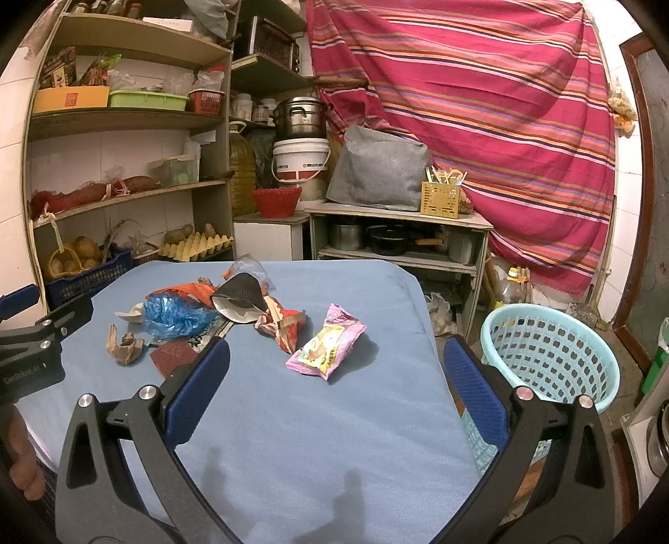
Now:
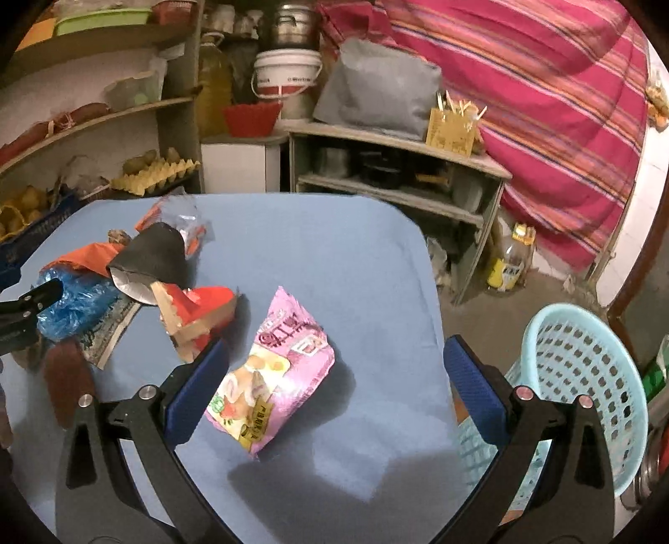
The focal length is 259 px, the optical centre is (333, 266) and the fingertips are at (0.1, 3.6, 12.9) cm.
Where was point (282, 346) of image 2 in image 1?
[339, 323]
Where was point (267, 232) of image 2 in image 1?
[312, 283]
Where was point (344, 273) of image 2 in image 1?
[365, 301]
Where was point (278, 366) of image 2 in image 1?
[339, 329]
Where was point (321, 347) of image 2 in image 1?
[359, 323]
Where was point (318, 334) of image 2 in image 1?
[356, 321]
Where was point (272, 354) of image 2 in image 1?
[335, 325]
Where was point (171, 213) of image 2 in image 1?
[247, 269]
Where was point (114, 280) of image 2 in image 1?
[215, 305]
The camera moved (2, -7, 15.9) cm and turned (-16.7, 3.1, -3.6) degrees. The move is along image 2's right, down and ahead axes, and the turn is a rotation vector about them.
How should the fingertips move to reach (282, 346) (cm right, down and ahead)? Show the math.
Same point in image 1: (339, 323)
Lens distortion: small
Corrected for the turn = (339, 323) rotated by (16.7, -3.1, 3.6) degrees = (324, 246)
Shift in y = 246 - 346 = -100 px
Pixels from centre = 246 - 266 = -20 px
Depth = (focal length * move down - pixels from centre * move ahead) / shift = (259 * (-7) - (-20) * 15.9) / (-100) = (-1813 - (-318)) / (-100) = -1495 / (-100) = 14.9 cm
Right of the camera: about -3.1 cm
Down from the camera: about 4.8 cm
From the fingertips = (right, down, depth) - fingertips = (-3.1, 4.8, 14.9) - (0.1, 3.6, 12.9) = (-3.2, 1.2, 2.0) cm
Would closing now pinch that exact spot? no
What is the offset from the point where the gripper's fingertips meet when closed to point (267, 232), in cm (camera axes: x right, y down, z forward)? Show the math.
Same point in image 1: (312, 283)
Lens distortion: too large to triangulate
Depth by eye: about 31.9 cm
Right of the camera: about -8.4 cm
Down from the camera: about -4.3 cm
From the fingertips = (right, down, depth) - fingertips = (-8.4, -4.3, 31.9) - (0.1, 3.6, 12.9) = (-8.5, -7.9, 19.0) cm
Would closing now pinch that exact spot? no
